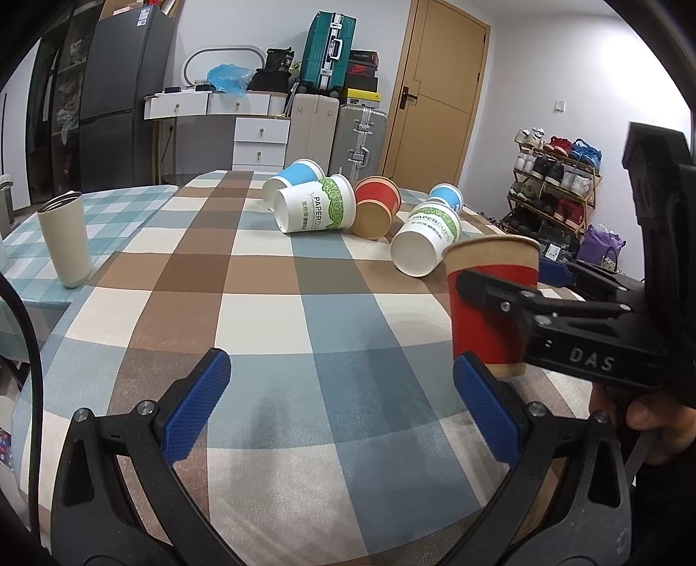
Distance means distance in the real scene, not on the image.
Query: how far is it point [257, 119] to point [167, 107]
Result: That's roughly 0.80 meters.
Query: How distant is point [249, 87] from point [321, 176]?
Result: Estimated: 1.82 meters.
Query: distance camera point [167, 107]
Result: The depth is 1.44 meters.
